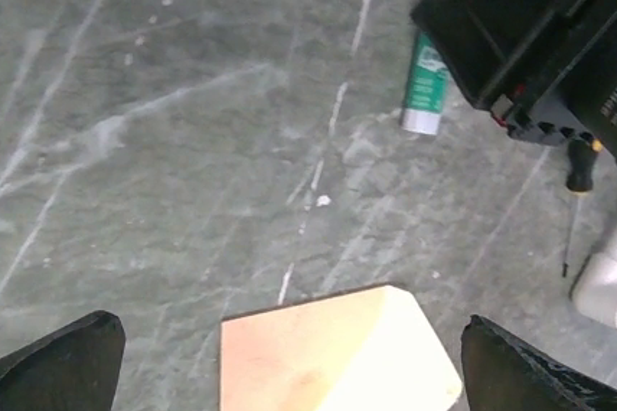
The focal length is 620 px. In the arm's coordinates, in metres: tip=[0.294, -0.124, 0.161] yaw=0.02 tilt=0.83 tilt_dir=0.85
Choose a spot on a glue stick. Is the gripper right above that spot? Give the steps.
Glue stick: at (428, 71)
Going straight down, the gripper lands at: (91, 202)
Gap right in the picture ≈ 0.185 m
Gap up in the picture ≈ 0.052 m
Picture right, in the arm's axes = (cos(yaw), sin(yaw)) = (cos(0.02), sin(0.02)) = (1.000, 0.020)
Picture up, in the arm's axes = (-sin(yaw), cos(yaw)) = (-0.020, 1.000)
Move = gap right × picture right + gap up × picture up = 0.185 × (1.000, 0.020) + 0.052 × (-0.020, 1.000) = (0.184, 0.056) m
Target = tip + move = (0.294, -0.124) + (0.184, 0.056) = (0.478, -0.068) m
Length of the move = √(0.184² + 0.056²) = 0.192 m
Lined up (within 0.02 m)? 0.192 ≥ 0.02, so no
